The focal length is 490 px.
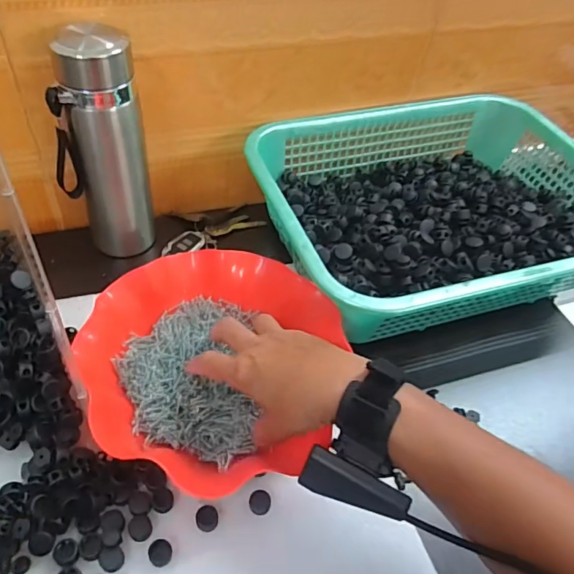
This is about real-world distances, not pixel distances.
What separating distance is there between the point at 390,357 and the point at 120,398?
27.7cm

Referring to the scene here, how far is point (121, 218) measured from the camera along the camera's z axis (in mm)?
535

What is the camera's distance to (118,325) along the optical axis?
429 millimetres

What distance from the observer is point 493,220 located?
1.757 feet

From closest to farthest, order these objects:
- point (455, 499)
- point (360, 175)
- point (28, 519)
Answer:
point (455, 499), point (28, 519), point (360, 175)

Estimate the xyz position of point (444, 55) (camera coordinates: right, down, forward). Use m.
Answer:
(0.188, -0.278, 0.610)

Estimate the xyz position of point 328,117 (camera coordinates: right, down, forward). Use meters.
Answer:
(0.049, -0.210, 0.615)

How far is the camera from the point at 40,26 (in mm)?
435

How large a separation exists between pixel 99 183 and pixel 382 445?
0.382m

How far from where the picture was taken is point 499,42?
2.042 ft

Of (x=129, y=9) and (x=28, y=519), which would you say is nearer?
(x=28, y=519)

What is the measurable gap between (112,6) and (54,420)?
0.375m

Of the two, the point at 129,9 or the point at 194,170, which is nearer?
the point at 129,9

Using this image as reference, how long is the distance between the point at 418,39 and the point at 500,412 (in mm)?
422

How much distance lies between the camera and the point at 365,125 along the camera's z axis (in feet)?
2.041

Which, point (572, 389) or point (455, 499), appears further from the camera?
point (572, 389)

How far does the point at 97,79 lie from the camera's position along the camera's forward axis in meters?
0.422

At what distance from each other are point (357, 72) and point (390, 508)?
1.598ft

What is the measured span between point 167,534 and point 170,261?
23.8 centimetres

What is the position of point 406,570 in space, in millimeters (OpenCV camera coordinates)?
(86, 207, 356)

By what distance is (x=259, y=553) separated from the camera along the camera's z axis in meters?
0.356

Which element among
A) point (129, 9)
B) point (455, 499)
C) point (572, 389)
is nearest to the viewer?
point (455, 499)

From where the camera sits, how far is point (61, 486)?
0.352m
